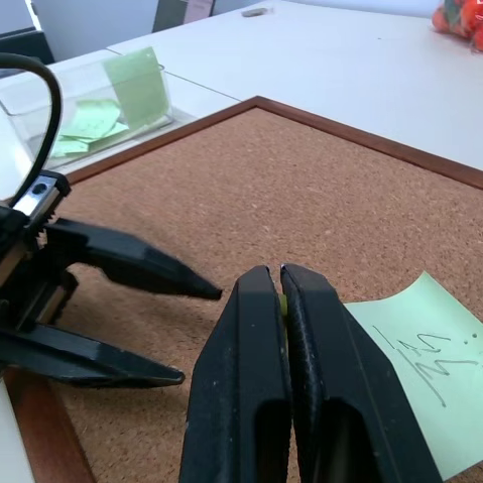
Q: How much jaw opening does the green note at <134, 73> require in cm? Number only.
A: 4.6
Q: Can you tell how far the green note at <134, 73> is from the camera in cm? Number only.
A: 35.9
